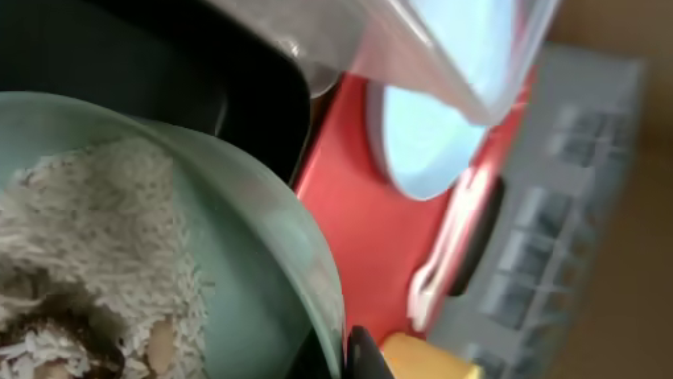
The distance from the camera to the spot at column 455, row 155 is 356 millimeters.
From the look of it, the spot at column 45, row 11 is 125 millimeters from the camera.
Of the spot at column 153, row 159 and the spot at column 119, row 40, the camera is farther from the spot at column 119, row 40.
Relative to the camera, the spot at column 227, row 7 is deeper than the spot at column 148, row 231 by 64 millimeters.
